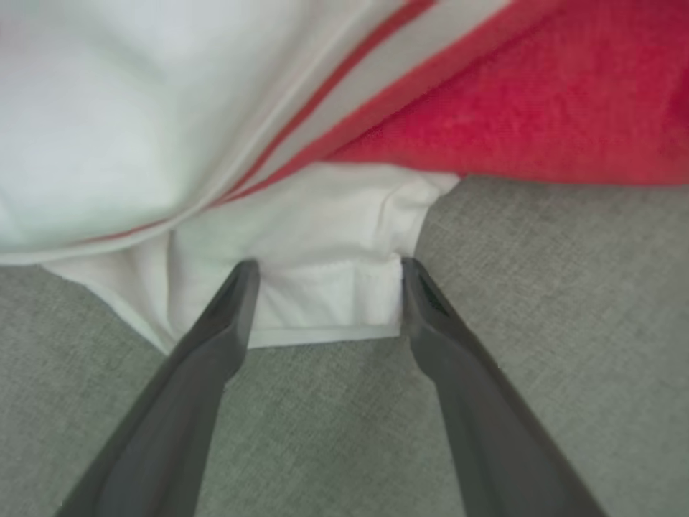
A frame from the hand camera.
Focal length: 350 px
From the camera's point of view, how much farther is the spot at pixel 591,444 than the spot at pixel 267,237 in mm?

Approx. 24 mm

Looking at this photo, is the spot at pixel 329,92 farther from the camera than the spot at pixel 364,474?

No

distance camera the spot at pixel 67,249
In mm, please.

Approx. 65 mm

